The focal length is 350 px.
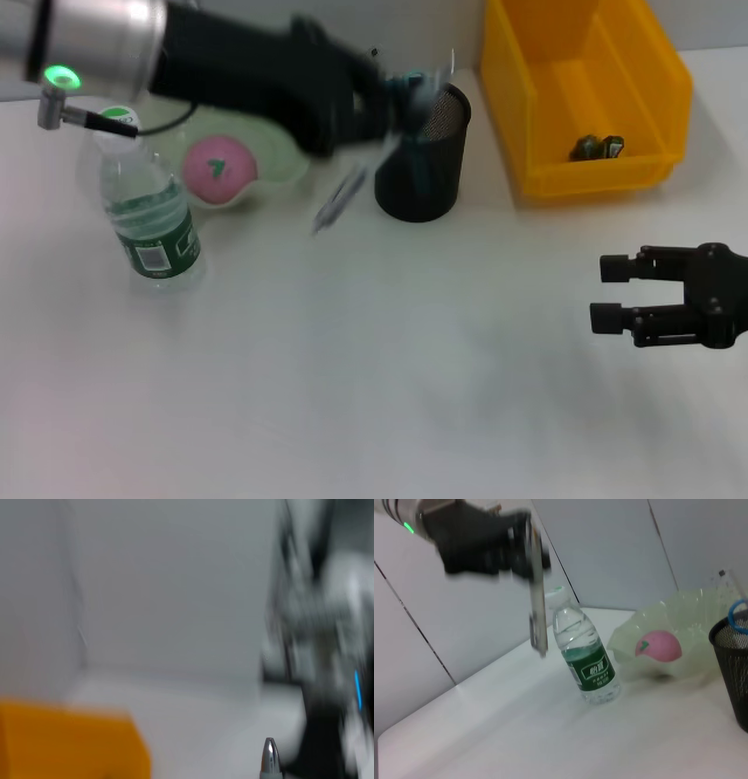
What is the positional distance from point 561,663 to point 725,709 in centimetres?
36.8

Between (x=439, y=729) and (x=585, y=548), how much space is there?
0.508 meters

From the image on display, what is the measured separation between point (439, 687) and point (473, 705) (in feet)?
0.610

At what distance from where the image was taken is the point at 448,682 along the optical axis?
88.1 cm

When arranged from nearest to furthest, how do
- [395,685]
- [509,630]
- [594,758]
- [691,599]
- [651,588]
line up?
[594,758] < [691,599] < [651,588] < [395,685] < [509,630]

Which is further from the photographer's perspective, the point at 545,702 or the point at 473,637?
the point at 473,637

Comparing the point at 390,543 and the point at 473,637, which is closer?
the point at 390,543

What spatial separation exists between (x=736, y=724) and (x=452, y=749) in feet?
1.454

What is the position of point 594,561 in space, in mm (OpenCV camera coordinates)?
(70, -184, 835)

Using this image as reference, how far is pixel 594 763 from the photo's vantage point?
0.423m

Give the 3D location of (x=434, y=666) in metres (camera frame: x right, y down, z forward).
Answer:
(-0.315, 0.065, 0.859)

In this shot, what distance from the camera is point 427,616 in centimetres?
83.9

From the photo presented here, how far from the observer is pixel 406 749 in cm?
67.9

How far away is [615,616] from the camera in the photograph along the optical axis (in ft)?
2.709

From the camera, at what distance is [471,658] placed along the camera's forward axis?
901 millimetres

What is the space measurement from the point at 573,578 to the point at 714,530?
48.3cm

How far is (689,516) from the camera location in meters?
0.547

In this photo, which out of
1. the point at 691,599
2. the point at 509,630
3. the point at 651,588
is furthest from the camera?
the point at 509,630

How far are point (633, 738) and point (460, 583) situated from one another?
606 mm

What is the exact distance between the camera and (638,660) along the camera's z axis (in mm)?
482

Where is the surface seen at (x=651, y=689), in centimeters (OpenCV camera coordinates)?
(12.3, 7.0, 50.7)

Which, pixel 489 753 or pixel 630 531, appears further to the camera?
pixel 630 531

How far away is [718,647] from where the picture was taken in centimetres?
32.9
